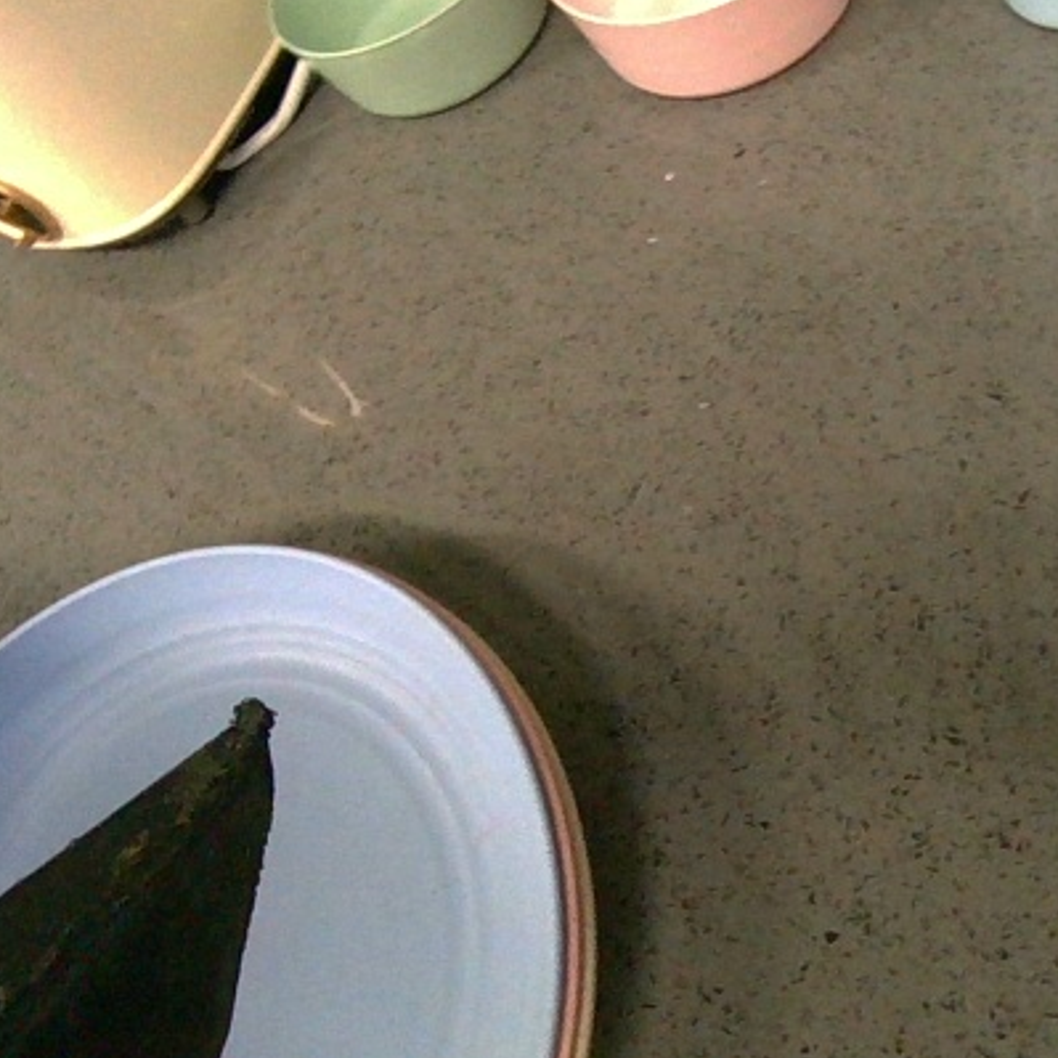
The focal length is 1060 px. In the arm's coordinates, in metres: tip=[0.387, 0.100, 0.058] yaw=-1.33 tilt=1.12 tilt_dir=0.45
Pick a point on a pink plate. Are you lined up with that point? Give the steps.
Pink plate: pixel (574, 926)
Where the gripper would land if it went straight down: (932, 981)
Error right in the picture ≈ -0.070 m
Error up in the picture ≈ 0.009 m
Picture right, in the arm's axes = (cos(yaw), sin(yaw)) = (cos(-1.33), sin(-1.33)) = (0.238, -0.971)
Picture up, in the arm's axes = (-sin(yaw), cos(yaw)) = (0.971, 0.238)
Move = error right × picture right + error up × picture up = -0.070 × (0.238, -0.971) + 0.009 × (0.971, 0.238) = (-0.008, 0.070) m
Goal = tip + move = (0.387, 0.100) + (-0.008, 0.070) = (0.379, 0.170) m
Length of the move = √((-0.008)² + 0.070²) = 0.070 m
Lined up (within 0.02 m)? 0.070 ≥ 0.02, so no
